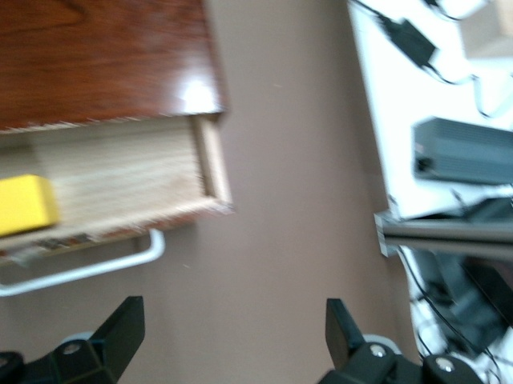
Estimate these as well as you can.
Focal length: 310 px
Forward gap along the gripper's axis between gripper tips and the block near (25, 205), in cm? 13.2 centimetres.
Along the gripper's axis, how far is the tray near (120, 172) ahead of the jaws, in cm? Looks like 20.8 centimetres.
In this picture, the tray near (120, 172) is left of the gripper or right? I'm going with left.
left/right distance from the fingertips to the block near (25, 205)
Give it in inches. 8.2 inches to the left, more or less.
